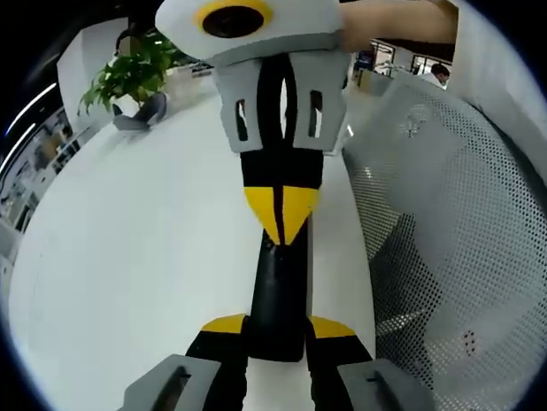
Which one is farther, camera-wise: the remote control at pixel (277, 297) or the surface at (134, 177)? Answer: the surface at (134, 177)
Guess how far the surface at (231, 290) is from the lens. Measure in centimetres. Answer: approx. 13.5 cm
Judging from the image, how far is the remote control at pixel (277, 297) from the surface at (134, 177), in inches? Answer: approx. 11.6 in
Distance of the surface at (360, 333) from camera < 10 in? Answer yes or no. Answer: yes
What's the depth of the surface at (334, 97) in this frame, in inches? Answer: approx. 3.4 in
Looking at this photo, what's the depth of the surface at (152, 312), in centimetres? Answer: approx. 11.8 cm
